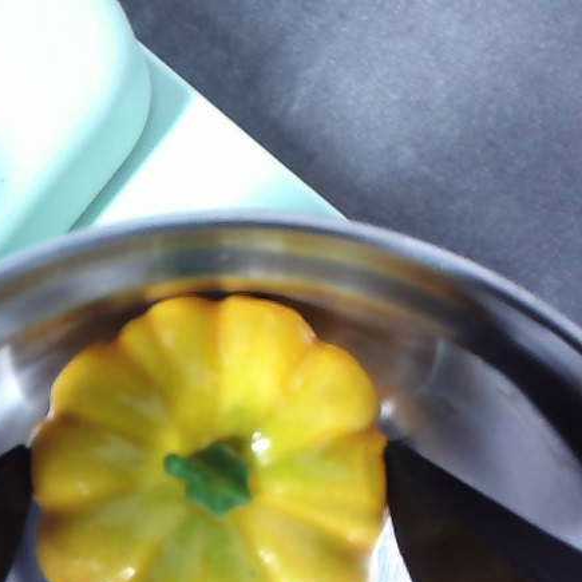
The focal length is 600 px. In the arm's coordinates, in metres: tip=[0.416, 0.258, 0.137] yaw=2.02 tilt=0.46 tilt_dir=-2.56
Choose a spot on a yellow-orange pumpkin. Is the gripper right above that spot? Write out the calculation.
Yellow-orange pumpkin: at (210, 468)
Going straight down, the gripper lands at: (212, 464)
Error right in the image ≈ 0.001 m
Error up in the image ≈ 0.003 m
Image right, in the arm's axes = (cos(yaw), sin(yaw)) = (cos(2.02), sin(2.02)) = (-0.434, 0.901)
Image up, in the arm's axes = (-sin(yaw), cos(yaw)) = (-0.901, -0.434)
Move = error right × image right + error up × image up = 0.001 × (-0.434, 0.901) + 0.003 × (-0.901, -0.434) = (-0.003, 0.000) m
New position = tip + move = (0.416, 0.258) + (-0.003, 0.000) = (0.413, 0.258) m
Length of the move = √((-0.003)² + 0.000²) = 0.003 m
Lined up (within 0.02 m)? 0.003 < 0.02, so yes
